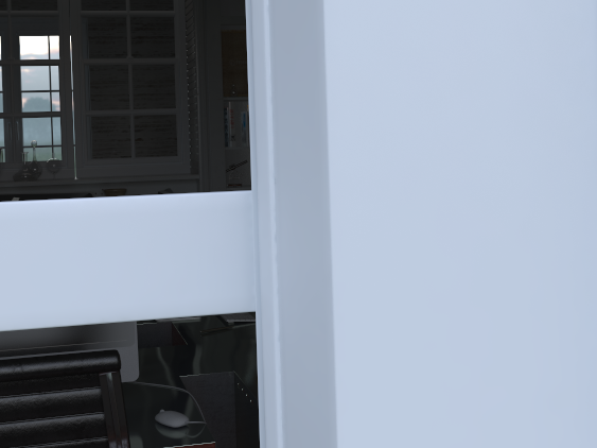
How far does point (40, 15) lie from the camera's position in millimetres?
5808

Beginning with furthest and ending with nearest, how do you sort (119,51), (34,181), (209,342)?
(119,51)
(34,181)
(209,342)

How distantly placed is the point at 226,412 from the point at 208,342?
1.44 ft

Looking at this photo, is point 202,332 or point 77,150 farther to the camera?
point 77,150

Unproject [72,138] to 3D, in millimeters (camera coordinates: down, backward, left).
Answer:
(-541, -5898, 1433)

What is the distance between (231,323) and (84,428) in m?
1.70

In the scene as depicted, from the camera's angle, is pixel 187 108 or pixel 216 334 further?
pixel 187 108

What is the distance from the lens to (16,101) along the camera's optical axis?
5.82m

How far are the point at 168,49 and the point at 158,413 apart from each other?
4.04 m

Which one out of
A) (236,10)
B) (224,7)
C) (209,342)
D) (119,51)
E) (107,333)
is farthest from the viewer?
(224,7)

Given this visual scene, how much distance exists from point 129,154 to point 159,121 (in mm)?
286

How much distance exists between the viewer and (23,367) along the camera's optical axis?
5.81 ft

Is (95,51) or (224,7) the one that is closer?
(95,51)

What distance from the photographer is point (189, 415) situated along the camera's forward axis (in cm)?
239

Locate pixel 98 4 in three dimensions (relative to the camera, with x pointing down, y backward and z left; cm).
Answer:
(-140, -589, 128)

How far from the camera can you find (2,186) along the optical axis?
550 centimetres

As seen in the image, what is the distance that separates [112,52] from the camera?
19.5 ft

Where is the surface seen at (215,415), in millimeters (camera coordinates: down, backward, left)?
(563, -2825, 247)

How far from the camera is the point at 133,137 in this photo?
600 centimetres

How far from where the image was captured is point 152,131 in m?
6.05

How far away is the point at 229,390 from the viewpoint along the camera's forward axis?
9.28ft

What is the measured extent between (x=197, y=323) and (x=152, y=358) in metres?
0.55

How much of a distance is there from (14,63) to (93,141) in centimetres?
69
